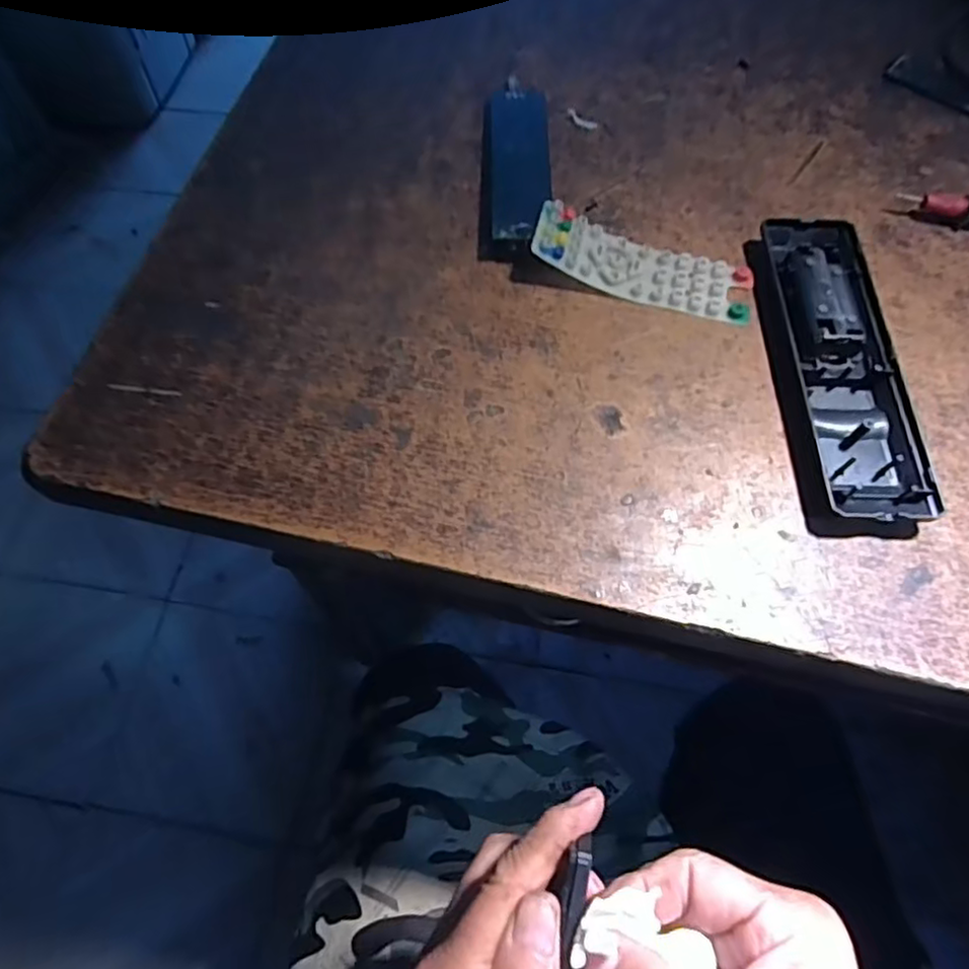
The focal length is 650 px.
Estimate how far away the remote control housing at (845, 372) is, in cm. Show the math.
Endpoints: (785, 219), (881, 524)
Actual size ~ 12.7 cm
Size in the image = sqrt((881 - 785)**2 + (524 - 219)**2) = 320 px
Depth = focal length * actual size / size in the image = 650 * 12.7 / 320 = 25.8 cm
